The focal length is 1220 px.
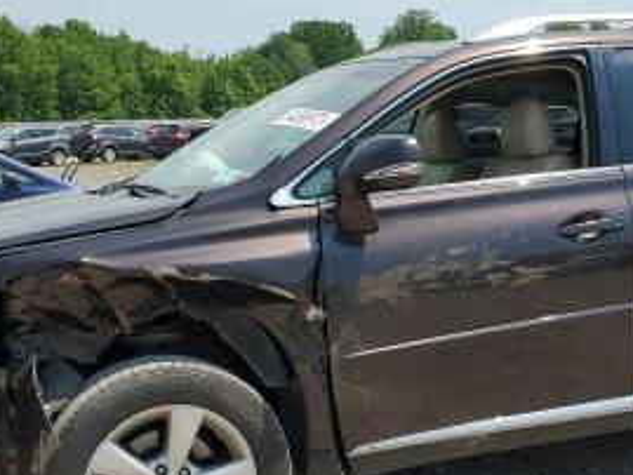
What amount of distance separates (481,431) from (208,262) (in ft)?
3.71

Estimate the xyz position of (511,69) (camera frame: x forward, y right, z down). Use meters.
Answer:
(4.62, 0.74, -0.63)

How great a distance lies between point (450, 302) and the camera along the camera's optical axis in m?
4.16

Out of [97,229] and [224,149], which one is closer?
[97,229]

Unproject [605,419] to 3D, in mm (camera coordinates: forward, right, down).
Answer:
(4403, 1067, 670)

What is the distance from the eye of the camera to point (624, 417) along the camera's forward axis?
4.44 metres

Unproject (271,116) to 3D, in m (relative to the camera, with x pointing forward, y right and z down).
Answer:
(4.87, -0.17, -0.47)

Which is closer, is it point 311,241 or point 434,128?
point 311,241

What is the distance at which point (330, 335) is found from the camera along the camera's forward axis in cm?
405

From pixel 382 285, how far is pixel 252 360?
50 centimetres

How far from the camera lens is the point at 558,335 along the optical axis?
4297 millimetres

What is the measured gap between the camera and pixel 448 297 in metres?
4.15

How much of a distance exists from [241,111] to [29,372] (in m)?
1.84

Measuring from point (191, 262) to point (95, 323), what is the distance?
0.36 meters

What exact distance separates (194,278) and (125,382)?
1.30 feet

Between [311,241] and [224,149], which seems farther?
[224,149]

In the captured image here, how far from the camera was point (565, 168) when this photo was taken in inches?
180

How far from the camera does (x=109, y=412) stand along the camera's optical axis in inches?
149

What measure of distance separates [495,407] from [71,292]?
150cm

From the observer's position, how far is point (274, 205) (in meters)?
4.13

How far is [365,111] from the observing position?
4.36 metres
